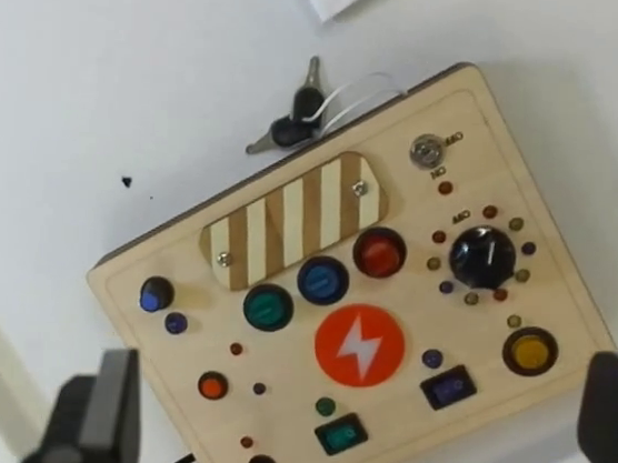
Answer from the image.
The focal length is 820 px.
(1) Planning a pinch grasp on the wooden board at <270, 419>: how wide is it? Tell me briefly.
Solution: Edge to edge, the wooden board at <270, 419> spans 0.194 meters.
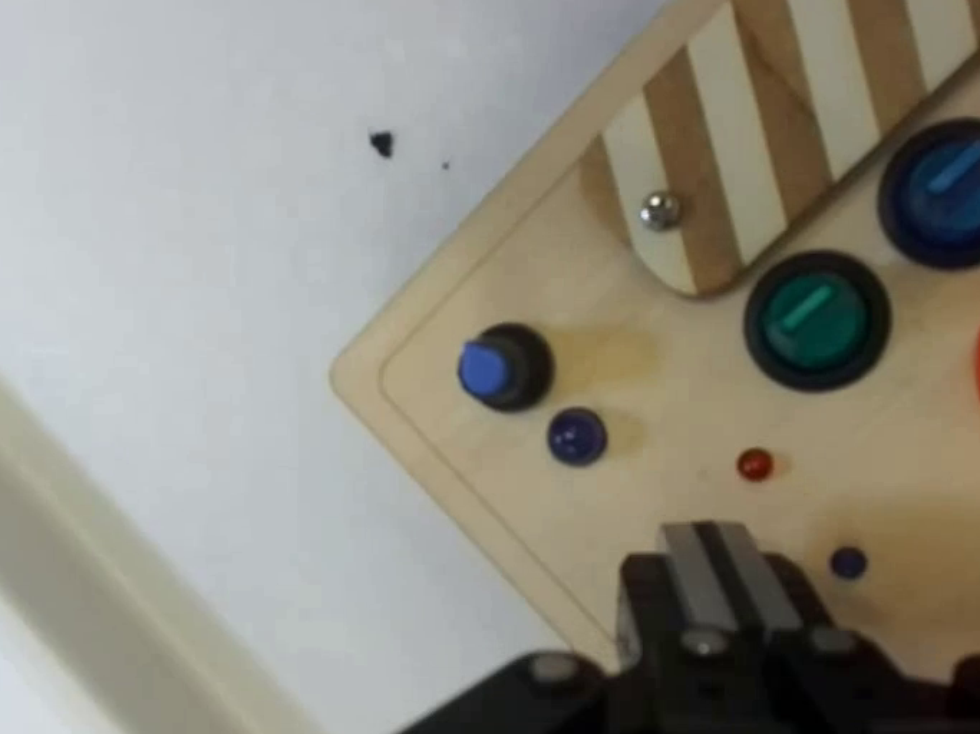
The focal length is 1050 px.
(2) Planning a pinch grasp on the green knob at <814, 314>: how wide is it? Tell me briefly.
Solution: Edge to edge, the green knob at <814, 314> spans 0.016 meters.
